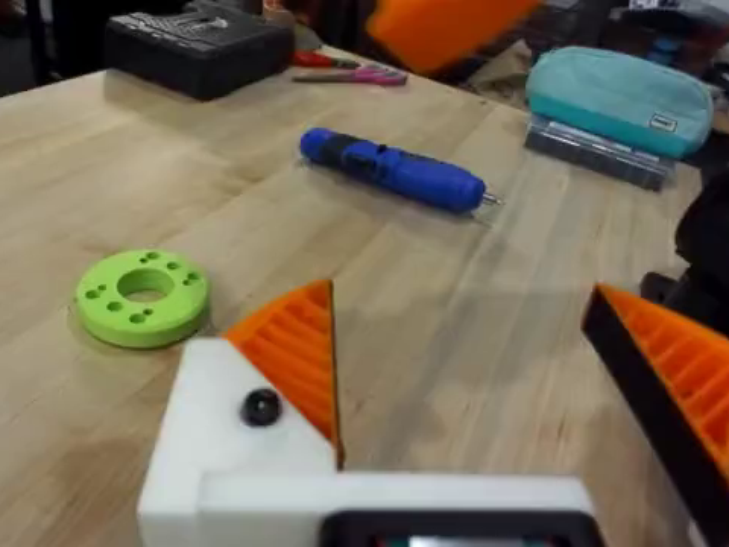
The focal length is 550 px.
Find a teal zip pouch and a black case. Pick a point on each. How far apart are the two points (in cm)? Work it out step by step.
Teal zip pouch: at (623, 93), depth ≈ 75.6 cm
Black case: at (199, 44), depth ≈ 69.0 cm
Gap across the image ≈ 56.5 cm
Depth gap = 75.6 - 69.0 = 6.6 cm
Straight-line distance = √(gap across the image² + depth gap²) = √(56.5² + 6.6²) = 56.9 cm
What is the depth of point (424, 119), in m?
0.798
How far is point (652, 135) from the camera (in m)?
0.741
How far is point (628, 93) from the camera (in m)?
0.756
